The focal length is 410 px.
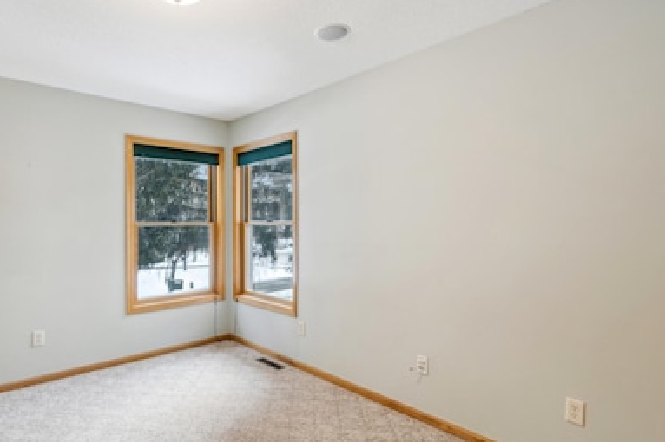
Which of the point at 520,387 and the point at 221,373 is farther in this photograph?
the point at 221,373

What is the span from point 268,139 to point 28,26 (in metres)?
2.11

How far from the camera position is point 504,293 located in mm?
2463

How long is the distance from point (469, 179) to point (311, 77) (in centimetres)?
147

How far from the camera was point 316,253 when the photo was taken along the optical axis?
3558 millimetres

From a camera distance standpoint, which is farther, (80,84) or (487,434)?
(80,84)

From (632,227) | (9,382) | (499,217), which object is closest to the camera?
(632,227)

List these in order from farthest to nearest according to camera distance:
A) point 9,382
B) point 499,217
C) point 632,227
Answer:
point 9,382 → point 499,217 → point 632,227

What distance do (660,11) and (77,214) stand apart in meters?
4.00

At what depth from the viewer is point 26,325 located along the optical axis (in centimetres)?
305

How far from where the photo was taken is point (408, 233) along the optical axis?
292cm

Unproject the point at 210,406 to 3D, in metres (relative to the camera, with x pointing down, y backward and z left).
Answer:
(1.33, -2.87, 0.89)

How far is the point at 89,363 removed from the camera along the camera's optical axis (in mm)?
3401

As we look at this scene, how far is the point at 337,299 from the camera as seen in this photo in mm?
3391

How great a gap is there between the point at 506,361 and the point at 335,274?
139 centimetres

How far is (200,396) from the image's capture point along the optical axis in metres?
3.03

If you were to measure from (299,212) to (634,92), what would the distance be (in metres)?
2.40

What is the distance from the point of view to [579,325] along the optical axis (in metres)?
2.21

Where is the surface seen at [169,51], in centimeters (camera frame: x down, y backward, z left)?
(-112, -262, 109)

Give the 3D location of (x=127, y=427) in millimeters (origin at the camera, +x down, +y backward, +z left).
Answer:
(1337, -2520, 1338)

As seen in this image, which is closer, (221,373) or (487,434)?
(487,434)

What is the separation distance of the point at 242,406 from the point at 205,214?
7.13 ft

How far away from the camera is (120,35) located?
2378mm
